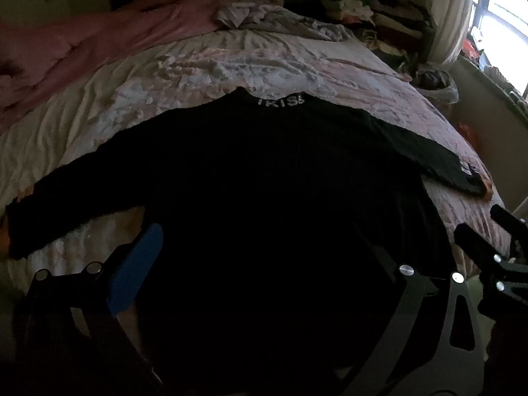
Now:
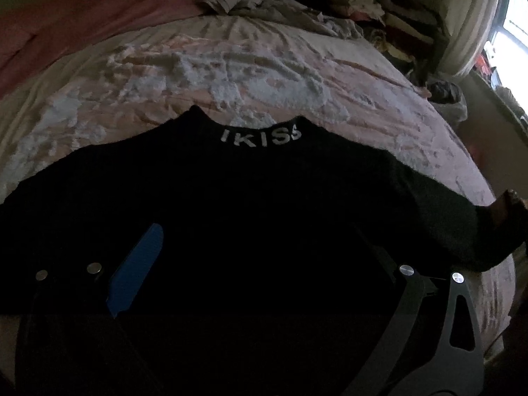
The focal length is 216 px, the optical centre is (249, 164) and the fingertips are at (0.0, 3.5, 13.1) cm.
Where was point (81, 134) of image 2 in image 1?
[162, 105]
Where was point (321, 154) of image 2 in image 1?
[317, 110]
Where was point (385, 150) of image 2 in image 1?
[361, 109]
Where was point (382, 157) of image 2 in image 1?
[359, 113]
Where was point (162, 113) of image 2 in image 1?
[217, 93]
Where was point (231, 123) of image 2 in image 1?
[261, 97]
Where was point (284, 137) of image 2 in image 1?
[294, 101]
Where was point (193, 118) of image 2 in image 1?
[240, 93]
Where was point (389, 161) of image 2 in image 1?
[364, 115]
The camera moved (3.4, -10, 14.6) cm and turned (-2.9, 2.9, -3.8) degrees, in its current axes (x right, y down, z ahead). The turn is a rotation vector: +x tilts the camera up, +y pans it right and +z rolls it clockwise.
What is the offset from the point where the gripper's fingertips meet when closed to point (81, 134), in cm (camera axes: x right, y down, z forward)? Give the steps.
In image 1: (162, 105)
Lens distortion: too large to triangulate
Depth by eye ≈ 19.9 cm
Right of the camera ≈ -20.2 cm
Down from the camera ≈ -3.7 cm
Offset = (right, down, depth) - fingertips = (-20.2, -3.7, 19.9) - (0.0, 3.5, 13.1) = (-20.2, -7.2, 6.8) cm
Between the fingers? no
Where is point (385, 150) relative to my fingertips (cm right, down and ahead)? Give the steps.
In image 1: (361, 109)
Lens distortion: too large to triangulate
Depth by eye ≈ 25.1 cm
Right of the camera ≈ 18.5 cm
Down from the camera ≈ -1.9 cm
Offset = (right, down, depth) - fingertips = (18.5, -1.9, 25.1) - (0.0, 3.5, 13.1) = (18.5, -5.4, 12.0) cm
Between the fingers? no
